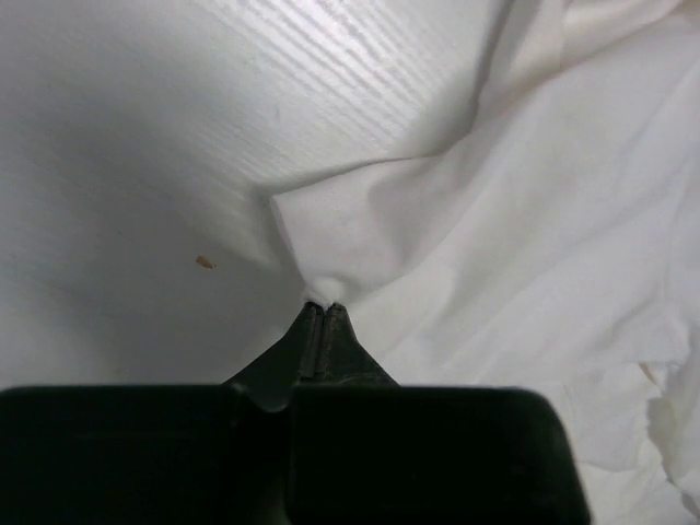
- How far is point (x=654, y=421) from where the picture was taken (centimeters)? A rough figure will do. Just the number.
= 27
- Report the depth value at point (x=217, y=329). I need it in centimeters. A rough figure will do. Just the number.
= 16
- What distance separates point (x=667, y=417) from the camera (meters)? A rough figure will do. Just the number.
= 0.27
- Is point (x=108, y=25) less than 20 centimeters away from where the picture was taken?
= yep
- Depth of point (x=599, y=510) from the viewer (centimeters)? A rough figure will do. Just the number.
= 31
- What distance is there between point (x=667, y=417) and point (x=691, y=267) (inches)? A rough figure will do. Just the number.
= 5
